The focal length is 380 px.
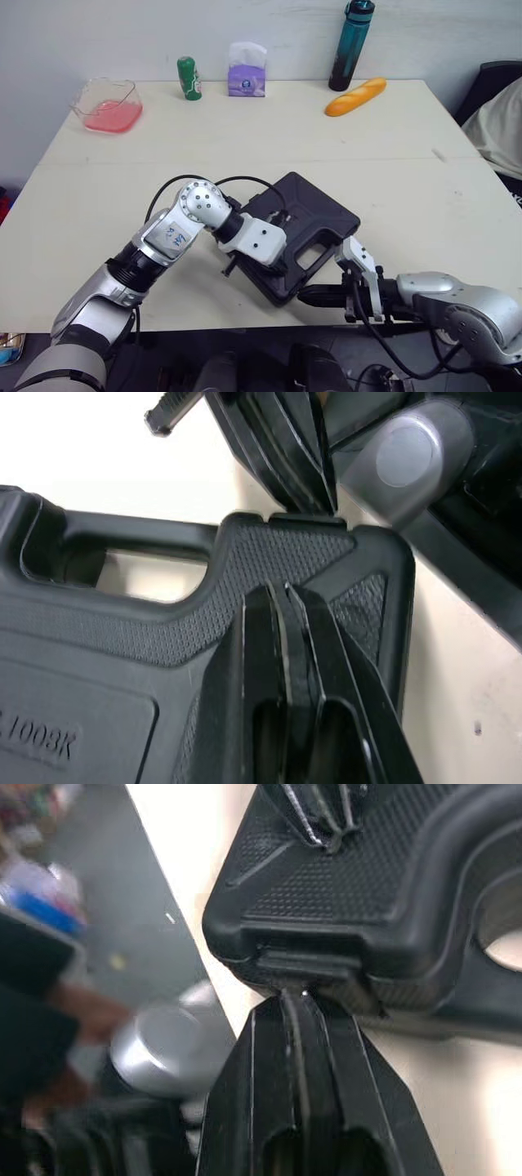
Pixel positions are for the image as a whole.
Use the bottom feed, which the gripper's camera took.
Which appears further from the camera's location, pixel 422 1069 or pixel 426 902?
pixel 422 1069

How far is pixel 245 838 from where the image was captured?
0.350ft

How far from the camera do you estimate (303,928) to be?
79 millimetres

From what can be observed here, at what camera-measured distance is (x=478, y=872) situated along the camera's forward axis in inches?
2.74

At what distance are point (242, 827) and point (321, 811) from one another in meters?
0.039

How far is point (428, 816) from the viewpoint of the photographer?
68mm

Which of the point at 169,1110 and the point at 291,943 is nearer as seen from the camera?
the point at 291,943

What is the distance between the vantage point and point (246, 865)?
0.330 feet

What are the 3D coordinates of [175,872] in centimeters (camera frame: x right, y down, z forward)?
(-5.2, -6.5, 22.5)

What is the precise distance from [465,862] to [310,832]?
0.032 meters

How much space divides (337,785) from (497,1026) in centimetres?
5.8

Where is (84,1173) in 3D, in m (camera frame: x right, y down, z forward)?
(-0.110, 0.120, 0.238)

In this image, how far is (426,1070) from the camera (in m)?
0.102

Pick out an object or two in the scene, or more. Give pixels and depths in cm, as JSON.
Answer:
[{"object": "latch", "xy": [305, 965], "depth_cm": 8.5}]

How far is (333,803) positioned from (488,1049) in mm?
73

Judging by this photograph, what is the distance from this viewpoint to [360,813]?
0.078 meters

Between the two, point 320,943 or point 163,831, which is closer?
point 320,943

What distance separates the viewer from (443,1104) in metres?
0.097
